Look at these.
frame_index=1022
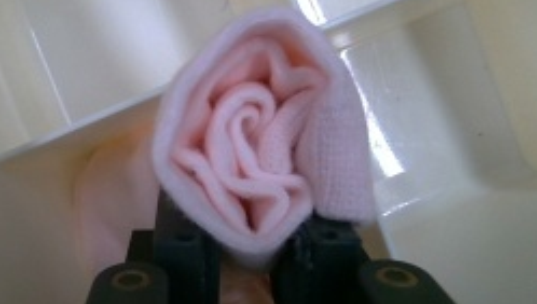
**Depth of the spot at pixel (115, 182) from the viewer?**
I'd say 0.112 meters.

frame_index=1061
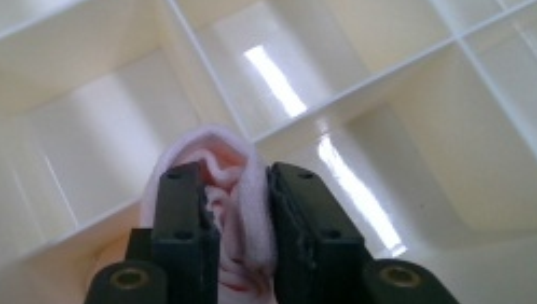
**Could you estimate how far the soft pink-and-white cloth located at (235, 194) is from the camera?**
0.094 meters.

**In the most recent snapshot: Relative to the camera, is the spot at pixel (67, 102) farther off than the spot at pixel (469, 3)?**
no

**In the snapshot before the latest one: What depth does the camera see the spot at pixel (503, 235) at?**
Maybe 0.149 meters.

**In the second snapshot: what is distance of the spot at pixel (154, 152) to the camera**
Somewhere near 0.163 meters.

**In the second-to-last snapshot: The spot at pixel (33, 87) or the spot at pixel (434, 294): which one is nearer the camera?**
The spot at pixel (434, 294) is closer to the camera.

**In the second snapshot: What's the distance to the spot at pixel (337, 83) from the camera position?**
That's 0.179 meters.

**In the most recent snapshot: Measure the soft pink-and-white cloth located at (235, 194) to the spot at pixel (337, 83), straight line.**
Best guess: 0.097 meters.

